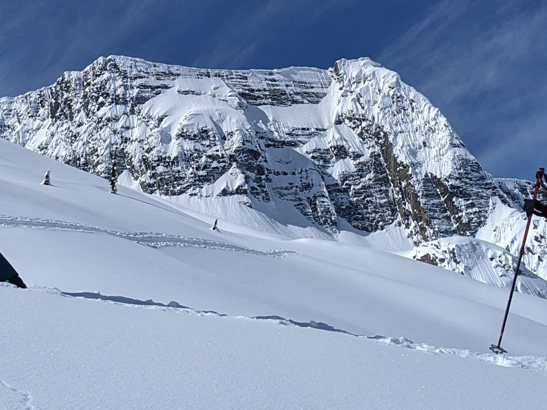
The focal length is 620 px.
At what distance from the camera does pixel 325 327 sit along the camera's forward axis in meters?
5.51

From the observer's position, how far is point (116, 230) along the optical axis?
15.1 meters

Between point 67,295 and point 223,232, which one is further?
point 223,232

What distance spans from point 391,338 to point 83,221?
11.4 metres

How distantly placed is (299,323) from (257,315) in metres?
1.29

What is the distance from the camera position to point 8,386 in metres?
2.31

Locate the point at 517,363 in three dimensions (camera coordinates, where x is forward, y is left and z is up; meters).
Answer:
(3.96, -1.53, -1.00)

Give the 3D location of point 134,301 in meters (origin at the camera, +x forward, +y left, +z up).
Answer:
(5.29, 1.18, -0.82)

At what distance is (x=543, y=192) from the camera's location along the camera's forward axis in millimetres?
6001

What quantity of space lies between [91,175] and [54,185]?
1868cm

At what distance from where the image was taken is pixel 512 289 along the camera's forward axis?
19.7 ft

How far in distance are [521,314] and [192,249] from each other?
1097 cm

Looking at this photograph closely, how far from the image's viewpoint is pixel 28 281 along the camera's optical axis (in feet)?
23.5

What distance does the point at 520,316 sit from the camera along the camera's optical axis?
52.9 feet

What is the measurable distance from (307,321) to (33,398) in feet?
17.6

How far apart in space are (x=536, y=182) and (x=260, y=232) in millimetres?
53686

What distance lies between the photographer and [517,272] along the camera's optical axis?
635 cm

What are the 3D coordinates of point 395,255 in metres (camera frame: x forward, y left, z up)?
(26.71, -5.19, -2.15)

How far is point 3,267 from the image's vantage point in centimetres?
558
